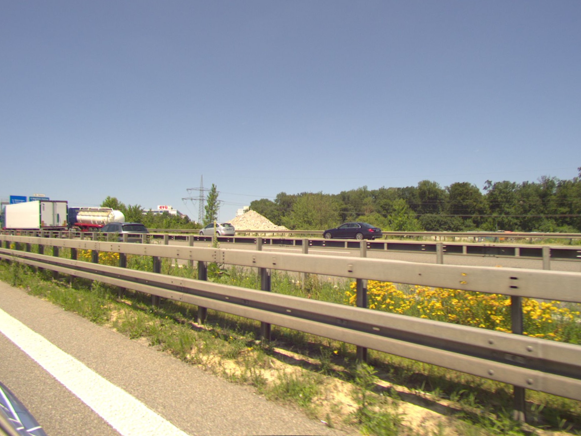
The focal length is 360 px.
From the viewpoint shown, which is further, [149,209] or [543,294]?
[149,209]

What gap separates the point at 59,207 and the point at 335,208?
158ft

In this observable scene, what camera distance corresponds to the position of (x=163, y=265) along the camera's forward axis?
9.91 meters

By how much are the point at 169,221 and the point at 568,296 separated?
6811 cm

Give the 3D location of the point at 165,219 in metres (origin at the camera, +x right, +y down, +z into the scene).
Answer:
(-22.69, 0.23, 65.88)

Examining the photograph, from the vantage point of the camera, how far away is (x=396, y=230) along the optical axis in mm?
25866

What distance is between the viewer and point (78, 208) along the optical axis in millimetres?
43878

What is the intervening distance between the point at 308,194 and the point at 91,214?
39869 millimetres

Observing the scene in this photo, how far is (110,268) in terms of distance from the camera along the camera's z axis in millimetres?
11089

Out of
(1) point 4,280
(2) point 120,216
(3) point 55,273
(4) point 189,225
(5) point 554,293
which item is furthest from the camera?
(4) point 189,225

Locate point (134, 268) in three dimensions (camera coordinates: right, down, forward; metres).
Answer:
(-4.75, 1.49, 11.05)

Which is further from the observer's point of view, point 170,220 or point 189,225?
point 170,220

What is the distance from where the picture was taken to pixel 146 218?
69876 mm

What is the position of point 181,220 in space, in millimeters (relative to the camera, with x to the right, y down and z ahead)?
(-18685, 368, 62136)

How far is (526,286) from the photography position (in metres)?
2.43

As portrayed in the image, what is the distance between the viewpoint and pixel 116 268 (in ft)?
36.5

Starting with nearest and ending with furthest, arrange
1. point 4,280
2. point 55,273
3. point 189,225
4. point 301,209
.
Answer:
point 4,280 < point 55,273 < point 189,225 < point 301,209

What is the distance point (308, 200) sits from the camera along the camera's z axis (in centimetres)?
6949

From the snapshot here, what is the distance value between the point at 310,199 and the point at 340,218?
8079mm

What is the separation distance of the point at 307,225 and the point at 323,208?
623cm

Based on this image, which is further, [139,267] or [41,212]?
[41,212]

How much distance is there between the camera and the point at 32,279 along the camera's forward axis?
9.49 m

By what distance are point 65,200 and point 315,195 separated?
1727 inches
